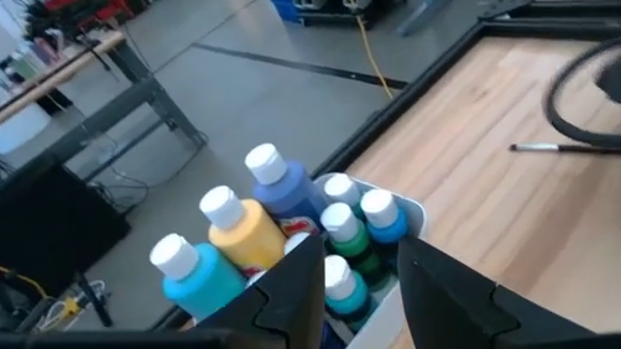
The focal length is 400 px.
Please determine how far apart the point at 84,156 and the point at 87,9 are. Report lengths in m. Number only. 0.95
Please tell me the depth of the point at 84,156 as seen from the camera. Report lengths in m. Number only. 2.70
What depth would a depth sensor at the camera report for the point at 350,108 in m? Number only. 2.28
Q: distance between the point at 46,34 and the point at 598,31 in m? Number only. 2.96
